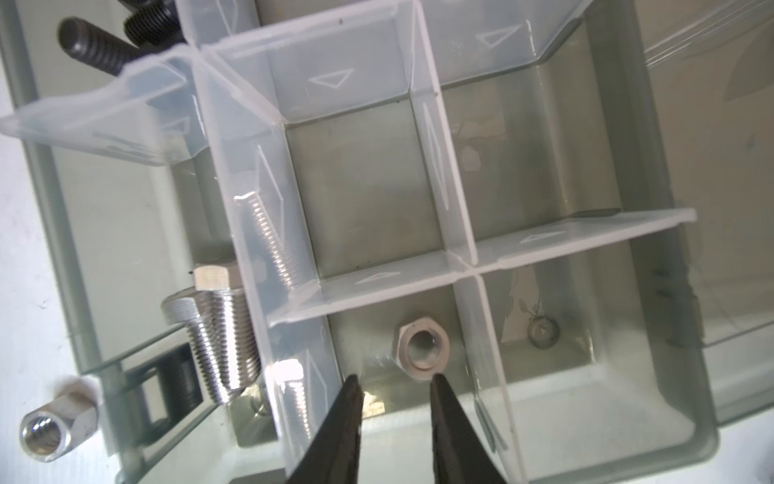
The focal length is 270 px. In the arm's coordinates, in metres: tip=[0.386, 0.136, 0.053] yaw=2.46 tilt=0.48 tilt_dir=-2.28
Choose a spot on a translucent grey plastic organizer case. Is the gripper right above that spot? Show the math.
Translucent grey plastic organizer case: at (670, 418)
Spot straight below the gripper: (392, 349)
Offset right in the image ≈ 0.100 m
Offset up in the image ≈ -0.012 m
Image right, in the arm's axes = (cos(yaw), sin(yaw)) = (cos(2.46), sin(2.46)) = (-0.777, 0.630)
Image up, in the arm's axes = (-sin(yaw), cos(yaw)) = (-0.630, -0.777)
Move = offset right * image right + offset up * image up = 0.100 * (-0.777, 0.630) + (-0.012) * (-0.630, -0.777) = (-0.070, 0.072) m
Goal = tip + move = (0.386, 0.136) + (-0.070, 0.072) = (0.316, 0.208) m
Distance to move = sqrt((-0.070)^2 + 0.072^2) = 0.100 m
Lined up (within 0.02 m)? 0.100 >= 0.02, so no
